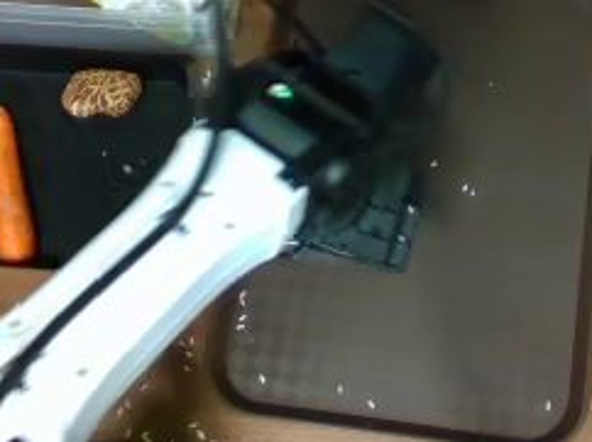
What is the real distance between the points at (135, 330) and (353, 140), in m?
0.150
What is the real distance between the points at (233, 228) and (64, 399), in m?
0.105
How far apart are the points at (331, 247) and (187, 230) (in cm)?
22.6
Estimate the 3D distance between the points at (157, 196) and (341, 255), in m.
0.230
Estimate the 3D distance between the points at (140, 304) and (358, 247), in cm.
25.4
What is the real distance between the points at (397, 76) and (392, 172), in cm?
10.7
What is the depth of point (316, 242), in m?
0.712
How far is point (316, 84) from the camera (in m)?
0.611
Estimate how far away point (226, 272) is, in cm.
51.6
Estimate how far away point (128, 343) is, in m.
0.460
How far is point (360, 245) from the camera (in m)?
0.709
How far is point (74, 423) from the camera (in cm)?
44.4
